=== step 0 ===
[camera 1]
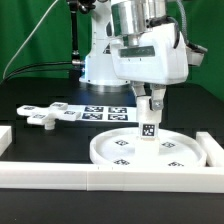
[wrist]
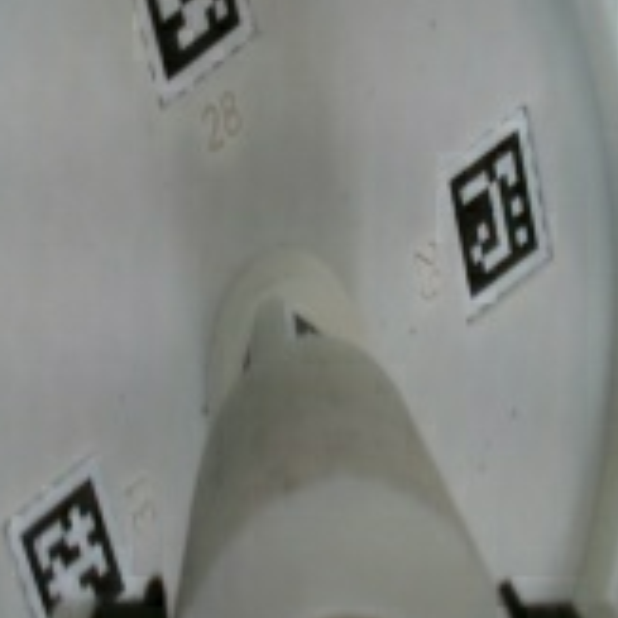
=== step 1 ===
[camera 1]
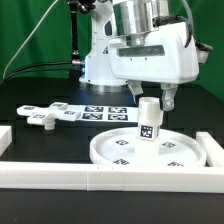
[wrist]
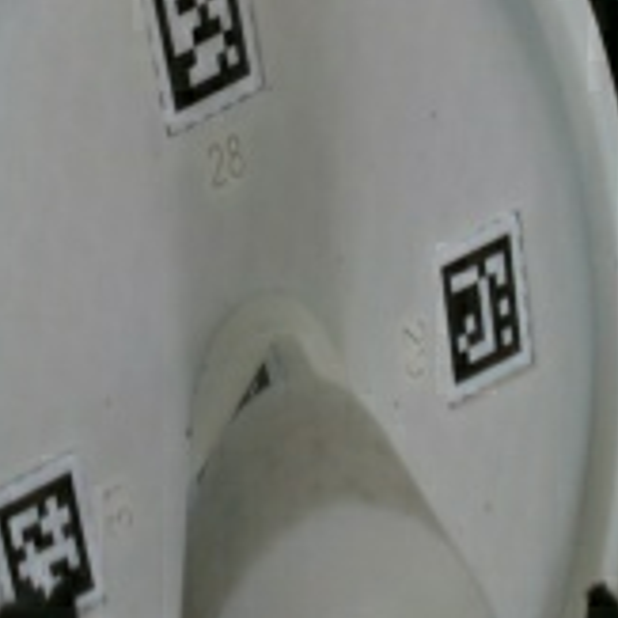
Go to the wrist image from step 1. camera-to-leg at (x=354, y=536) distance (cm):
6.8
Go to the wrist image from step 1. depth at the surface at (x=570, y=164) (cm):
16.8
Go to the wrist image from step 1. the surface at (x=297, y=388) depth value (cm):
10.5
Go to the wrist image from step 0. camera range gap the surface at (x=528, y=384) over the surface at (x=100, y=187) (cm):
2.5
